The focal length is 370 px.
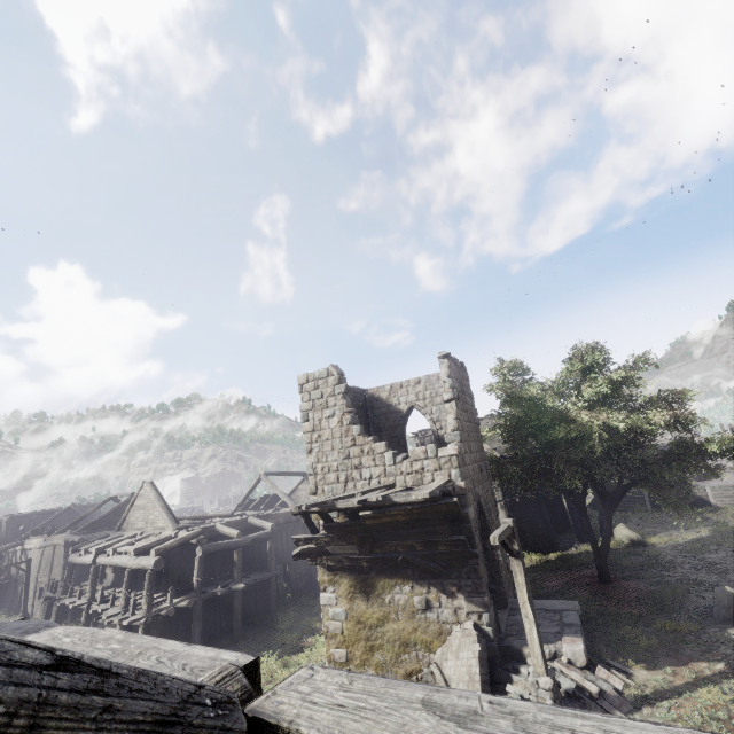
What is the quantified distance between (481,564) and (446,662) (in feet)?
9.61

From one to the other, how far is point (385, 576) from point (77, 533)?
1200 inches

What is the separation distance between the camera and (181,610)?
19.7m

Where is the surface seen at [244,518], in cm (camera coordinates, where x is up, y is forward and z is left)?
(-998, 2409, 802)

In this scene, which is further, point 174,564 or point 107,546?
point 107,546

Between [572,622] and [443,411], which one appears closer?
[572,622]

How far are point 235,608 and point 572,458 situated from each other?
18801 mm

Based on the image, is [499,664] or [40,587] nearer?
[499,664]

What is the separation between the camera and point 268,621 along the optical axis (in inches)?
853

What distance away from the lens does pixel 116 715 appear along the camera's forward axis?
1025 millimetres

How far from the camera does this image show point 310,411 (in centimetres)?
1503

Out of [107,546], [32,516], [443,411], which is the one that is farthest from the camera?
[32,516]

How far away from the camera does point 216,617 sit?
2081 centimetres

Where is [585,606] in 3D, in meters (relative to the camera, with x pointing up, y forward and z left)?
(-9.88, 15.16, -9.02)

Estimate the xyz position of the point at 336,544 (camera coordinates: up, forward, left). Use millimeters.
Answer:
(-6013, 12453, 1031)

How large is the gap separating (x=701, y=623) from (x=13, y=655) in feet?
58.2

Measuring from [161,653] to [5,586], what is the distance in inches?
1920

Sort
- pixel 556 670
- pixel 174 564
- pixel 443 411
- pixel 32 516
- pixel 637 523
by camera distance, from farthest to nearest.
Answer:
pixel 32 516, pixel 637 523, pixel 174 564, pixel 443 411, pixel 556 670

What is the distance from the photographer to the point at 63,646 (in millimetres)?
2537

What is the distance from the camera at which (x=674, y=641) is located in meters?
11.3

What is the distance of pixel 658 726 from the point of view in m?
1.08

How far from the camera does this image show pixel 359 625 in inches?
496

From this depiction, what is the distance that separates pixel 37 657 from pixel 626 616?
1837 cm
